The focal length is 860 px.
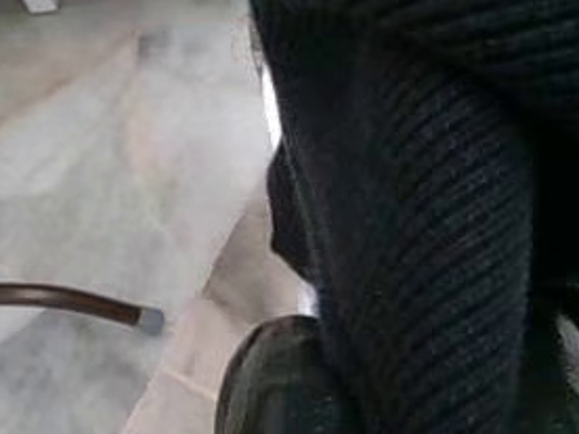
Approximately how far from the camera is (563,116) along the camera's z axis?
59 millimetres

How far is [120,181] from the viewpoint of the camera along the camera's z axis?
0.955m

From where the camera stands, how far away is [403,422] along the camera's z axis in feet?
0.190

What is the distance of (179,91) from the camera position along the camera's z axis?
1.022 meters

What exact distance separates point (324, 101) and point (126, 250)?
2.790 ft

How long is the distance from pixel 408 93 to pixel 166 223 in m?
0.862

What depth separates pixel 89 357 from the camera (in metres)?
0.830

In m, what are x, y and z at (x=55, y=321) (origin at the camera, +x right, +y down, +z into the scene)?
(-0.234, 0.107, 0.860)

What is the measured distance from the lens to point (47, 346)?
84.5 cm

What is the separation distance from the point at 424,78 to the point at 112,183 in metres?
0.918

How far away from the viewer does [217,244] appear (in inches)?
34.86

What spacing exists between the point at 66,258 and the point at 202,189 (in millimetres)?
161

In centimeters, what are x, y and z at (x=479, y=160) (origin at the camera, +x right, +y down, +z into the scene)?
(1.3, -0.4, 5.9)

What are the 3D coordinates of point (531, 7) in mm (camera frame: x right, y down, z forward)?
(17, -14, 58)

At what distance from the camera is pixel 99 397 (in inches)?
31.65

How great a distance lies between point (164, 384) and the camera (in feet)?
2.627

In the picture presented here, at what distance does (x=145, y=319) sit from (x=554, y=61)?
796 millimetres
